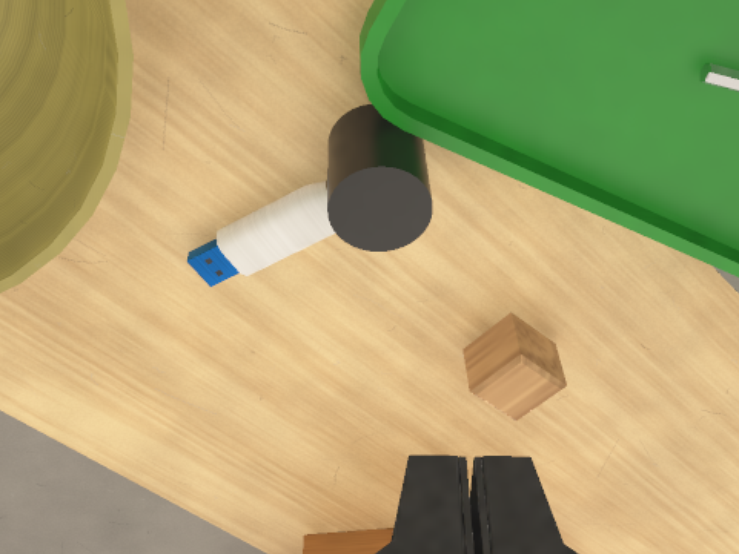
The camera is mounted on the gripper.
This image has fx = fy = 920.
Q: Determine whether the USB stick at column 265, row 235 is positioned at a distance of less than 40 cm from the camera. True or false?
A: true
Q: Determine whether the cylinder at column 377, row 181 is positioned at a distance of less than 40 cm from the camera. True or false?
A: true
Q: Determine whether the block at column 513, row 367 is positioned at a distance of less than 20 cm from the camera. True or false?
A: false
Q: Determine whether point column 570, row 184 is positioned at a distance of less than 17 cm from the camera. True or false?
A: false
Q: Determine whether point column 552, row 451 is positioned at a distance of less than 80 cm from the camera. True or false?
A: true
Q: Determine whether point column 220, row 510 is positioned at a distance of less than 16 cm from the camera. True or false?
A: false
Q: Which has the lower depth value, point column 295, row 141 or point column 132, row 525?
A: point column 295, row 141
